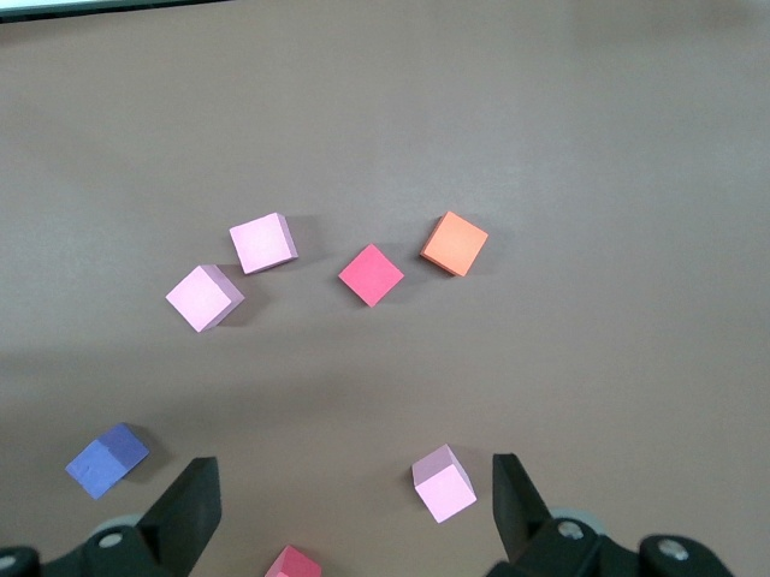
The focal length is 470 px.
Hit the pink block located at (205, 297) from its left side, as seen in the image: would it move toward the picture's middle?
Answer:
Yes.
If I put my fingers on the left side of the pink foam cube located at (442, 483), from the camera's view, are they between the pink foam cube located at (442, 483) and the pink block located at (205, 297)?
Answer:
Yes.
